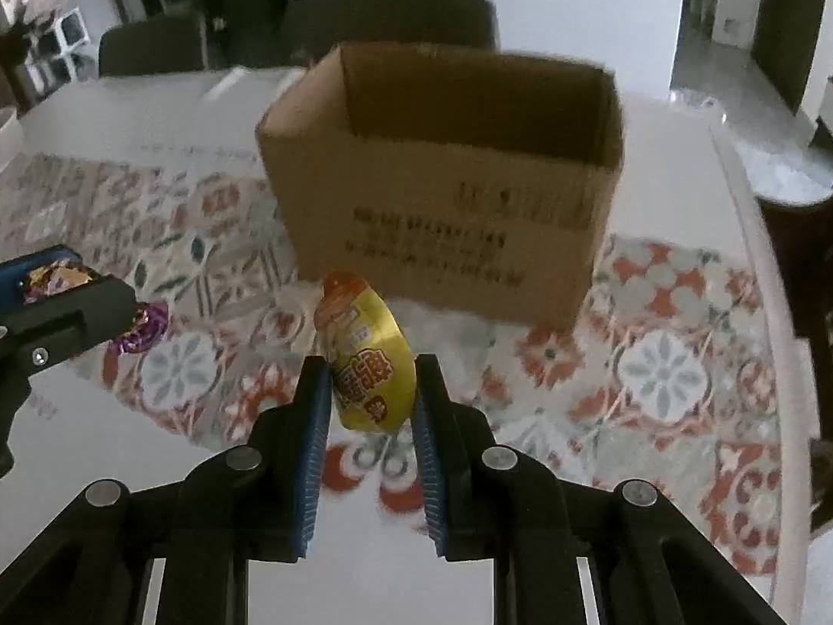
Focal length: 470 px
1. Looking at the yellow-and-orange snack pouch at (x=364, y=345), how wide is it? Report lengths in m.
About 0.019 m.
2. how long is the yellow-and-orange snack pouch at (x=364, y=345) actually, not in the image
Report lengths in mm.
41 mm.
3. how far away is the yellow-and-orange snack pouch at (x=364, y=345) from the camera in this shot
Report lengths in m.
Roughly 0.105 m.
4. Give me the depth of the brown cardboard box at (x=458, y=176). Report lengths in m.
I'd estimate 0.260 m.
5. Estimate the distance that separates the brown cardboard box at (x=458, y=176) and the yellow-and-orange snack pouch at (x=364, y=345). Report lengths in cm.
17.4 cm
